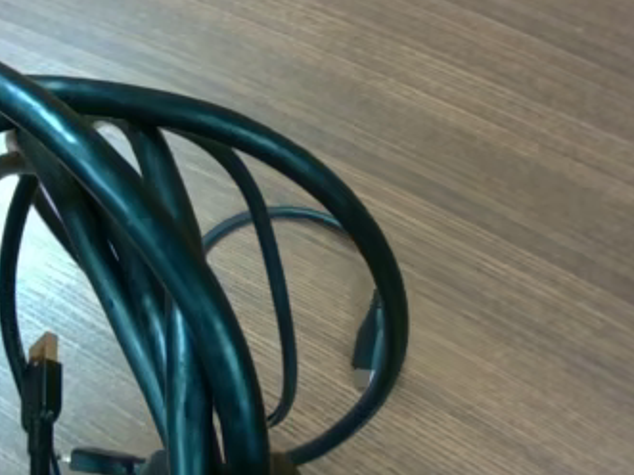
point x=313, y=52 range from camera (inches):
16
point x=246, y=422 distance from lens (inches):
3
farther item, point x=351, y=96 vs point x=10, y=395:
point x=351, y=96
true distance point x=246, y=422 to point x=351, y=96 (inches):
13
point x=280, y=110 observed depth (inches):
15
